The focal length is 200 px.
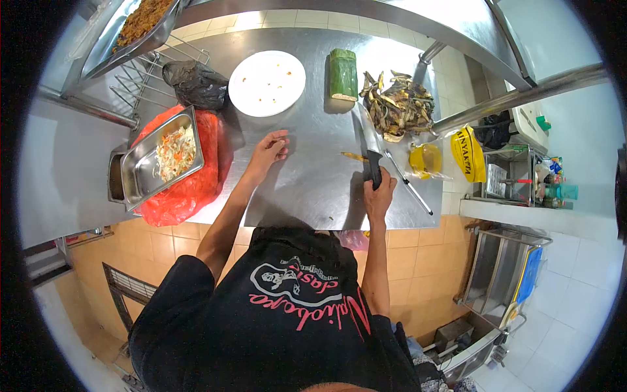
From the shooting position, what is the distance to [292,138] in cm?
54.8

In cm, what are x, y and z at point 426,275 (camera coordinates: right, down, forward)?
(89.3, 70.1, 150.5)

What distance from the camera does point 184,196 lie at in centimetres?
41.9

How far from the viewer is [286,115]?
548 mm

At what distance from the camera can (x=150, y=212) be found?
0.42 m

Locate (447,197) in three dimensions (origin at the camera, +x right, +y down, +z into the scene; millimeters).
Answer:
(1105, 19, 1567)

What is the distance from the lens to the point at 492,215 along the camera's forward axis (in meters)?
1.07

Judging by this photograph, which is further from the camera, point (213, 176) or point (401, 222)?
point (401, 222)

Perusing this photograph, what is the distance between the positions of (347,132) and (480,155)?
0.37 m

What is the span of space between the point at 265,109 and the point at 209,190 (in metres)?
0.27

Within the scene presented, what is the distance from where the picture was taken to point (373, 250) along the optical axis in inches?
18.02

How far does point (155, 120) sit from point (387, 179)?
2.334 feet

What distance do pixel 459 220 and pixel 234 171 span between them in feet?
6.08

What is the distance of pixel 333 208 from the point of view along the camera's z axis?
569 mm

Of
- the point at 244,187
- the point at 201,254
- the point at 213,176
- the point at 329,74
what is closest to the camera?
the point at 201,254

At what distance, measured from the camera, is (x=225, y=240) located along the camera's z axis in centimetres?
38.6

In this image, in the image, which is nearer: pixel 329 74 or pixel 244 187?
pixel 244 187

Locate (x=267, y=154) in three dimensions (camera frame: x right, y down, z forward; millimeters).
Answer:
(-132, -94, 440)

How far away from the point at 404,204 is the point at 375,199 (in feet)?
0.52

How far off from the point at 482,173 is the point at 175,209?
760 millimetres

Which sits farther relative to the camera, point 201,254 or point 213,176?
point 213,176

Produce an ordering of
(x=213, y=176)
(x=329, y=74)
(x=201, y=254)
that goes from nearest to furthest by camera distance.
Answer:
1. (x=201, y=254)
2. (x=213, y=176)
3. (x=329, y=74)

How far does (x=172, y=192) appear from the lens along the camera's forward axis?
0.41 meters
